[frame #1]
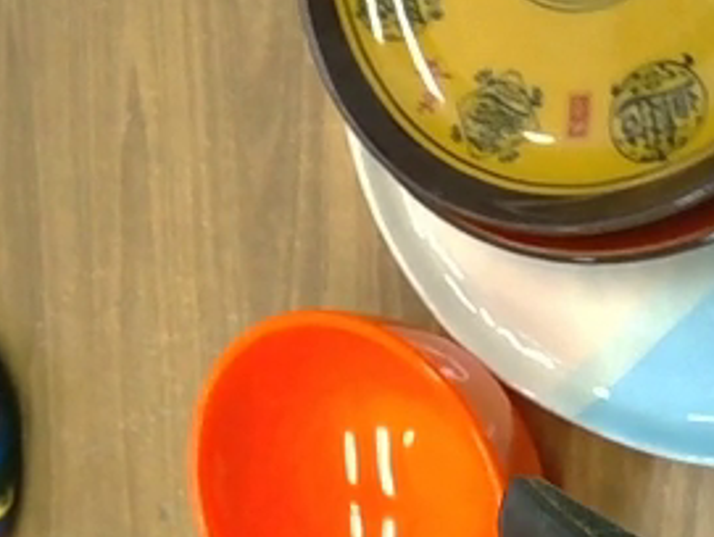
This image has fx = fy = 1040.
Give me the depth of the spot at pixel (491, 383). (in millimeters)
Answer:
About 270mm.
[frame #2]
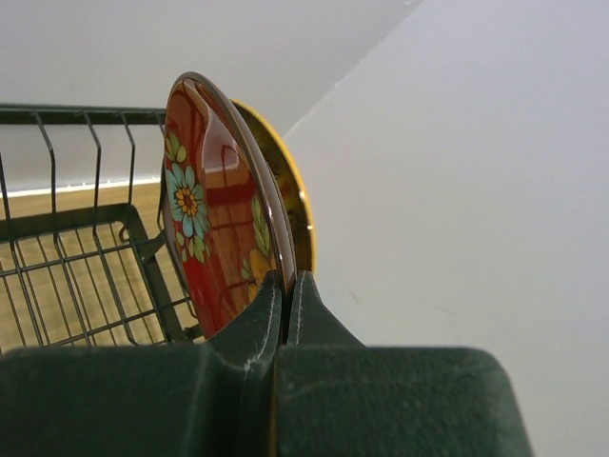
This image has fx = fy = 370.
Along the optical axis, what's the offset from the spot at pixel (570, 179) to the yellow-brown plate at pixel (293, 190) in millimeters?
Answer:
Estimated -150mm.
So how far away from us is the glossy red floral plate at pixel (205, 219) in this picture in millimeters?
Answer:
Roughly 204mm from the viewpoint.
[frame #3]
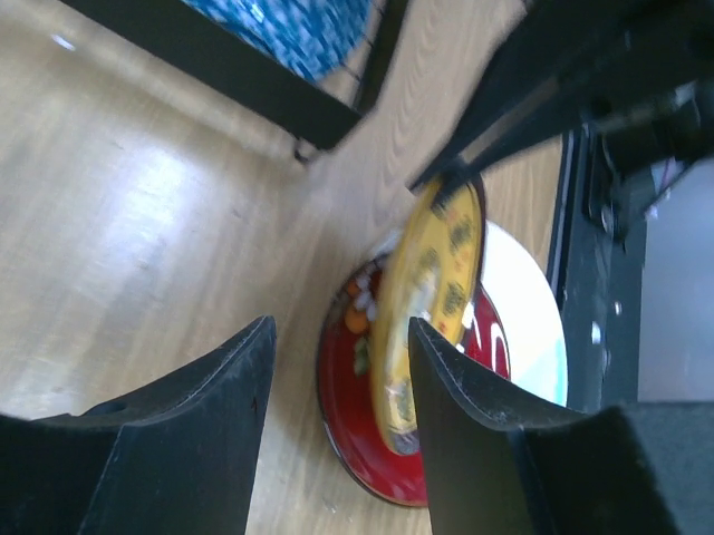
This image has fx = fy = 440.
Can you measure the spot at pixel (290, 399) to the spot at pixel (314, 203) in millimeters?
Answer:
approx 133mm
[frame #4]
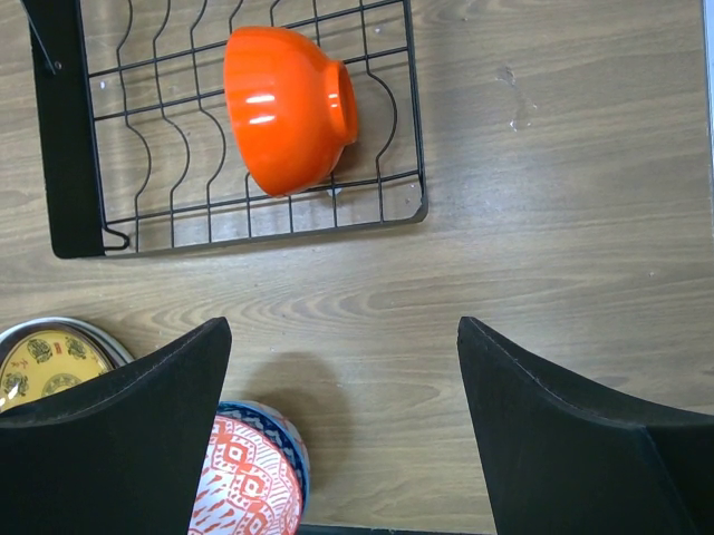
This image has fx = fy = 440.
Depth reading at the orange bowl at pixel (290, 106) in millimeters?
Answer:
253mm or so.
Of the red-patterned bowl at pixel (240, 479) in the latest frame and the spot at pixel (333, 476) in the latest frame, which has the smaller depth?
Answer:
The red-patterned bowl at pixel (240, 479) in the latest frame is nearer the lens.
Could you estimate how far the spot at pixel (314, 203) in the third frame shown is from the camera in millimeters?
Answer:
The spot at pixel (314, 203) in the third frame shown sits about 307mm away.
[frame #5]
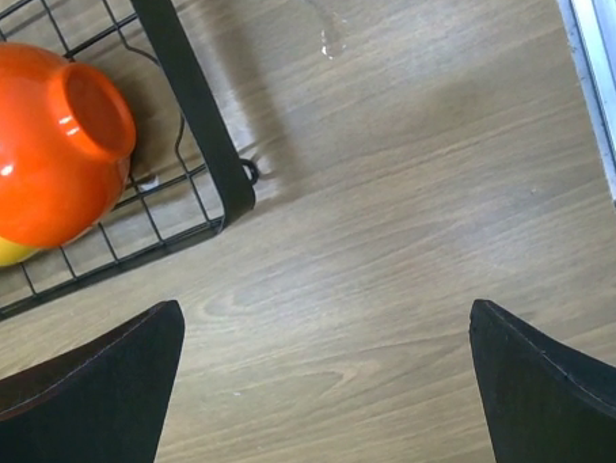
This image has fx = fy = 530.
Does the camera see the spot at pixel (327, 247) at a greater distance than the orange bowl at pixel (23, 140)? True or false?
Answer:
true
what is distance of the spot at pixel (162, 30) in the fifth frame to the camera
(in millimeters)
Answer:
The camera is 282mm from the spot at pixel (162, 30) in the fifth frame.
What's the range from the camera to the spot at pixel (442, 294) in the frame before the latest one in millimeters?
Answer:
Its depth is about 343mm.
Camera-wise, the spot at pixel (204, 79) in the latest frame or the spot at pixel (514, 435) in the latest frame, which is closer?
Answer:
The spot at pixel (514, 435) in the latest frame is closer.
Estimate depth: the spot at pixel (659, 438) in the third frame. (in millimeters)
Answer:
About 32mm from the camera.
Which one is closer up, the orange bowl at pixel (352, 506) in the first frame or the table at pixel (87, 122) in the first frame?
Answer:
The orange bowl is nearer the lens.
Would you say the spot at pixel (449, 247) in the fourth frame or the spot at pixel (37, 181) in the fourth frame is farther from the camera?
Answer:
The more distant is the spot at pixel (37, 181) in the fourth frame.
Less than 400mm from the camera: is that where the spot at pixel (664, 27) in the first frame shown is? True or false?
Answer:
true
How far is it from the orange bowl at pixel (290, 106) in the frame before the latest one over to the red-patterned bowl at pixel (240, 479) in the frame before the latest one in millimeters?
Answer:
roughly 236mm
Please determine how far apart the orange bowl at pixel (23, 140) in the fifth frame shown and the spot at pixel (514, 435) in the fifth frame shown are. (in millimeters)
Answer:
Looks like 246mm.
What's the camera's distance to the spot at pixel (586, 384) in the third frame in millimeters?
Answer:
About 417mm.
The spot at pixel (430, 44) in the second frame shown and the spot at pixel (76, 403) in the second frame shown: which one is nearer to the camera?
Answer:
The nearer one is the spot at pixel (76, 403) in the second frame shown.
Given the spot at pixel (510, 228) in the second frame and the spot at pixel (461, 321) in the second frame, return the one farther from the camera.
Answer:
The spot at pixel (461, 321) in the second frame.
